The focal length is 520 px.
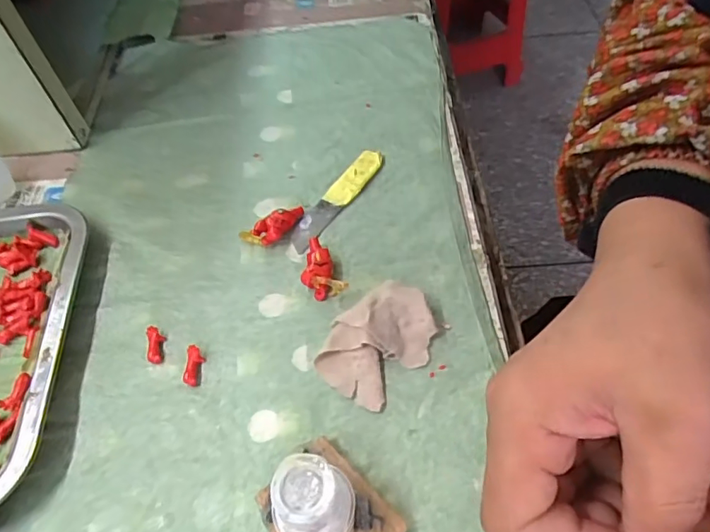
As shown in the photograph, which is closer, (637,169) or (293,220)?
(637,169)

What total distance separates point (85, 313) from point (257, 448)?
149 millimetres

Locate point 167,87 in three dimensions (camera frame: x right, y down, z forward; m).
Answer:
(-0.168, -0.160, 0.464)

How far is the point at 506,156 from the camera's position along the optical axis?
1256mm

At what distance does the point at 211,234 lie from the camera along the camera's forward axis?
1.212 ft

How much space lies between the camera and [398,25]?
479mm

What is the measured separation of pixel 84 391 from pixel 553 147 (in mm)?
1235

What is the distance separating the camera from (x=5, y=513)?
0.27 m

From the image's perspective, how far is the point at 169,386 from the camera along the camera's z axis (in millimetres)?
303

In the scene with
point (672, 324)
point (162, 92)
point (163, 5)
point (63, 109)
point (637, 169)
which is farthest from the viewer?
point (163, 5)

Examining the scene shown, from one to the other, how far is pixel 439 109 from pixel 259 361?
247mm

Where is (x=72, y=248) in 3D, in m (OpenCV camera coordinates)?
(-0.190, -0.012, 0.349)

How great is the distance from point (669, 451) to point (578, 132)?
0.19 metres

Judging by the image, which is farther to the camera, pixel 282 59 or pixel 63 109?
pixel 282 59

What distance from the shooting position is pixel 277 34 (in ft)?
1.63

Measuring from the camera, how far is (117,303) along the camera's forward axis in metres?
0.34

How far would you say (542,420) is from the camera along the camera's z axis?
17.8 centimetres

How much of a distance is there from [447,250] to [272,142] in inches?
6.74

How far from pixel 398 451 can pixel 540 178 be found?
1087 mm

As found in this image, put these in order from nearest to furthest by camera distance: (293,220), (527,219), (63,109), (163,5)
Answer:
(293,220), (63,109), (163,5), (527,219)

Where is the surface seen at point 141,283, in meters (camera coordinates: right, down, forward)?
(-0.143, 0.012, 0.348)

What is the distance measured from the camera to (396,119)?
16.52 inches

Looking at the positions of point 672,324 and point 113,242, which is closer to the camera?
point 672,324
